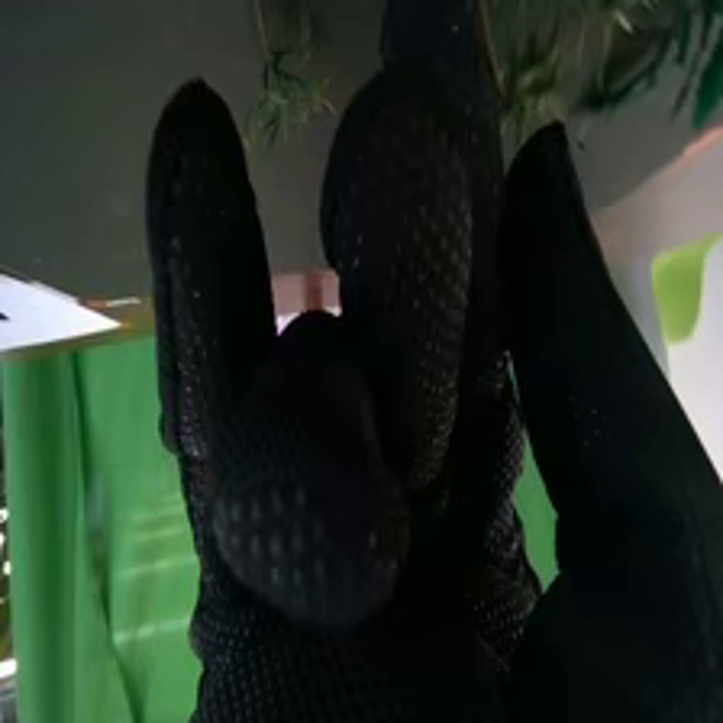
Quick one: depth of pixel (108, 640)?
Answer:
about 116 centimetres
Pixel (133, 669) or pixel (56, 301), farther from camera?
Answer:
pixel (133, 669)
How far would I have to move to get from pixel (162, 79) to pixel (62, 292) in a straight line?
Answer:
about 18 centimetres
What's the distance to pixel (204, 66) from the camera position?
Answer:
about 12 centimetres
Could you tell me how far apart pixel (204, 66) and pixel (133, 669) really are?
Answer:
about 143 centimetres
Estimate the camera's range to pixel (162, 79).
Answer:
about 12 centimetres
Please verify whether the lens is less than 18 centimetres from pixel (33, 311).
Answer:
nope
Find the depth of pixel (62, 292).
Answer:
about 24 centimetres
